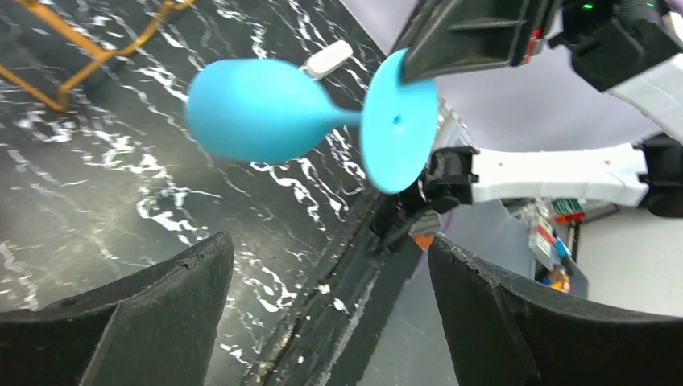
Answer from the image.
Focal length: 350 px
Quick one: depth of the spot at x=403, y=237?
=> 23.3 inches
Checking: how far is the spot at x=96, y=25 from the spot at x=258, y=105?
=> 12.6 inches
Is it the case that the spot at x=258, y=105 is closer to the camera than the spot at x=96, y=25?
=> yes
Which one is farther, camera-wise: the spot at x=335, y=289 or the spot at x=639, y=101?
=> the spot at x=335, y=289
what depth is the spot at x=53, y=57 at
=> 14.4 inches
